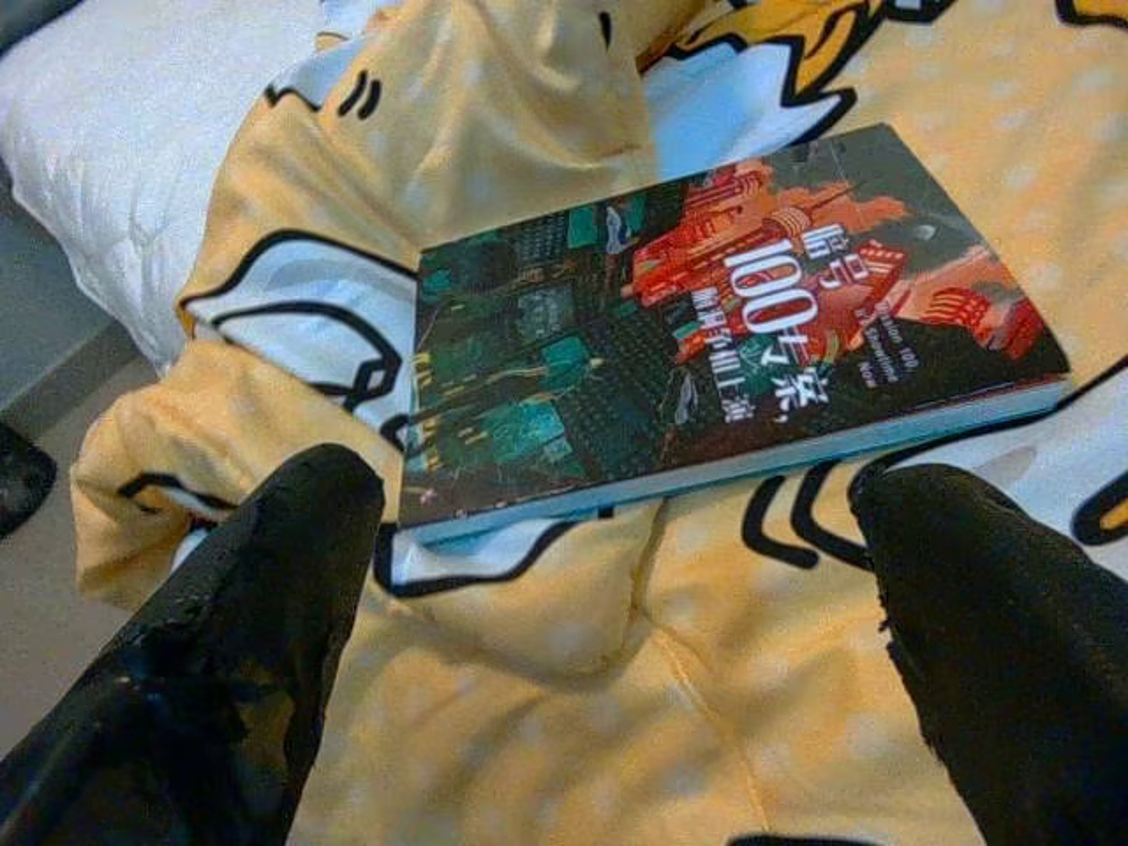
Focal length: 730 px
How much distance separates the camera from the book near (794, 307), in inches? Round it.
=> About 9 in from the camera.
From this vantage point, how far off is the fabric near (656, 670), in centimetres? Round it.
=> Maybe 20 cm.
